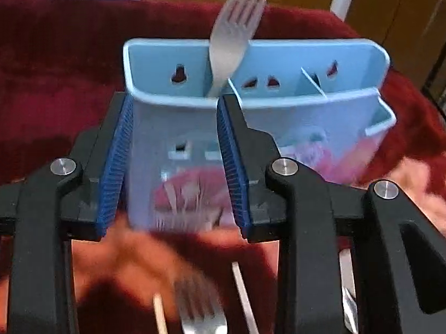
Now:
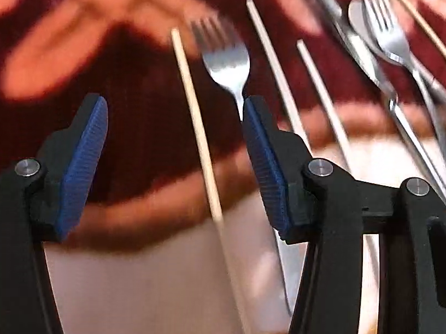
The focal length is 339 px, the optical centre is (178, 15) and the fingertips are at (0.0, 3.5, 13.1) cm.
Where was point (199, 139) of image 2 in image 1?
out of view
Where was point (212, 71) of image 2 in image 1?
out of view
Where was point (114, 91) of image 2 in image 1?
out of view
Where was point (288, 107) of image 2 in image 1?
out of view
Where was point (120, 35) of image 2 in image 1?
[103, 290]
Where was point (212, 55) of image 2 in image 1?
[191, 322]
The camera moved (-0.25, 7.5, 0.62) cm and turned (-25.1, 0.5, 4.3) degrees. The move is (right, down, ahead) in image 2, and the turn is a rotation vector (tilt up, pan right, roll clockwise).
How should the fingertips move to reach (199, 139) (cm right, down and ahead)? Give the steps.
Match in image 1: out of view, so can't triangulate
Estimated depth ≈ 15.2 cm
Right of the camera ≈ 1.0 cm
Down from the camera ≈ 5.8 cm
From the fingertips = (right, down, depth) - fingertips = (1.0, 5.8, 15.2) - (0.0, 3.5, 13.1) = (1.0, 2.3, 2.1) cm
Between the fingers? no
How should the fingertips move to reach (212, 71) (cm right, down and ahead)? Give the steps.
Match in image 1: out of view, so can't triangulate
Estimated depth ≈ 17.1 cm
Right of the camera = (x - centre x) × depth / focal length = (212 - 178) × 17.1 / 339 = 1.7 cm
Down from the camera = (y - centre y) × depth / focal length = (71 - 15) × 17.1 / 339 = 2.8 cm
From the fingertips = (right, down, depth) - fingertips = (1.7, 2.8, 17.1) - (0.0, 3.5, 13.1) = (1.7, -0.7, 4.0) cm
Between the fingers? no
